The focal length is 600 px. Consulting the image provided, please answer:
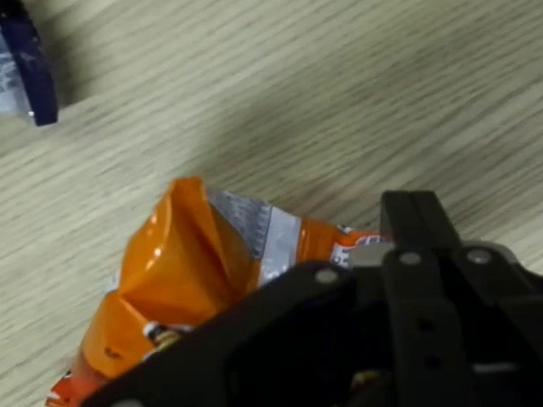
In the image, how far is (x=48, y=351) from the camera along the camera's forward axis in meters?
0.222

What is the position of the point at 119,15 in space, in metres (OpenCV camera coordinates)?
(-0.046, -0.058, 0.184)

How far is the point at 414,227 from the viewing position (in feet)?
0.465

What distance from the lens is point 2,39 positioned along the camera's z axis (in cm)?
17.2

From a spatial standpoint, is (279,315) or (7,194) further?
(7,194)

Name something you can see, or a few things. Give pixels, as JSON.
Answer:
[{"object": "orange snack bag", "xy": [179, 274]}]

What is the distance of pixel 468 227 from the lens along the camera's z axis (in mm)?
198

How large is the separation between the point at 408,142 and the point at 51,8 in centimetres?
11.8

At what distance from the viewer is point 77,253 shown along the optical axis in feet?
0.689

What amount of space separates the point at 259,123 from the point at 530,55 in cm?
8.7

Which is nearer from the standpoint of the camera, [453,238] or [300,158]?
[453,238]

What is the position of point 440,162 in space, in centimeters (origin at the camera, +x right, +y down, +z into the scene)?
(5.5, -1.3, 19.2)

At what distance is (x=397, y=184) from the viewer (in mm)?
195

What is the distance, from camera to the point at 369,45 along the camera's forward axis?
0.182m

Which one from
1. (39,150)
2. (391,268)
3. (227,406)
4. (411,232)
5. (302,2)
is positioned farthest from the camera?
(39,150)

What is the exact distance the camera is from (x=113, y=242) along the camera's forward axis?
0.208 meters

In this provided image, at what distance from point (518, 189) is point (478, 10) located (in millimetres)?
59

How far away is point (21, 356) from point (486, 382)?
18.1cm
